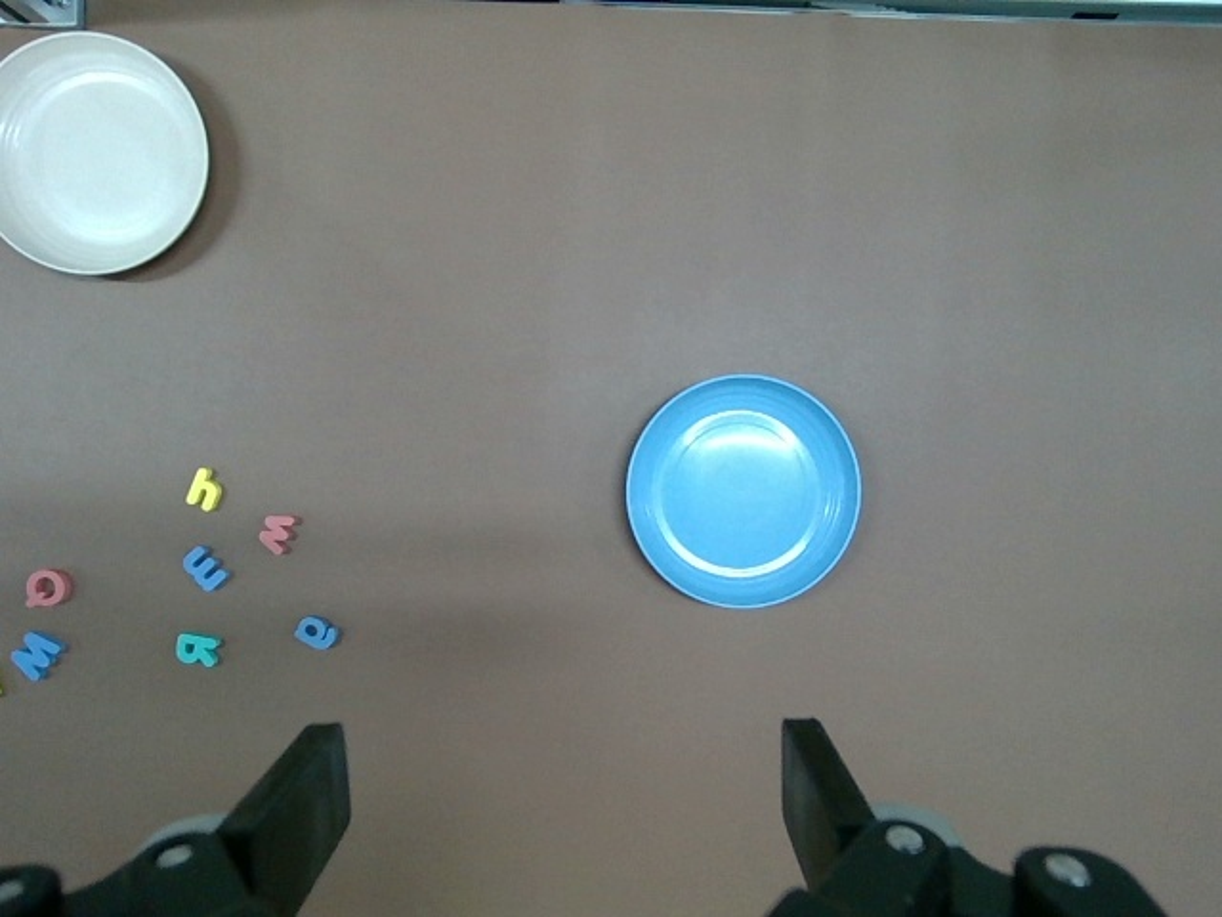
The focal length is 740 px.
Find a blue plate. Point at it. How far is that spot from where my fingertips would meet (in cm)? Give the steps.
Where the fingertips would meet: at (566, 730), depth ≈ 16.4 cm
Blue plate: at (745, 476), depth ≈ 64.1 cm
Ahead = object depth - fingertip depth = 64.1 - 16.4 = 47.7 cm
Right of the fingertips ≈ 12.4 cm
Down from the fingertips ≈ -4.7 cm
Total distance = √(ahead² + right² + down²) = √(47.7² + 12.4² + (-4.7)²) = 49.5 cm
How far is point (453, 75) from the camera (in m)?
0.633
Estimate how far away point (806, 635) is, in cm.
64.9
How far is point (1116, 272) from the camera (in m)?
0.638
